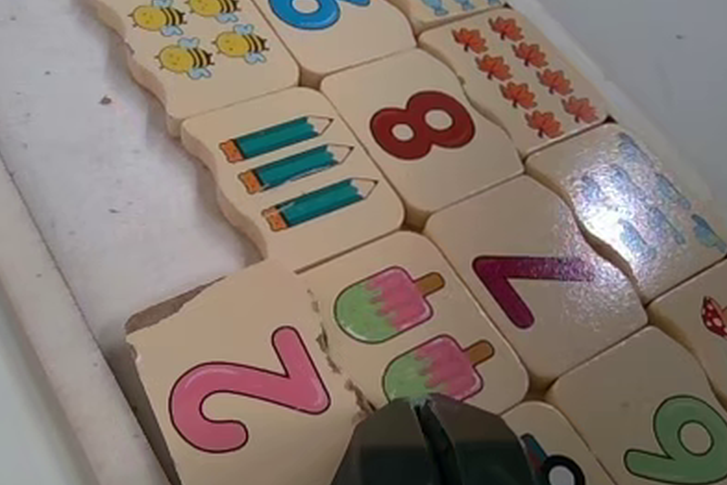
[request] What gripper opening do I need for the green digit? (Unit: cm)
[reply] 1.3 cm.
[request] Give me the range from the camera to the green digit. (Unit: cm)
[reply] 11.4 cm.
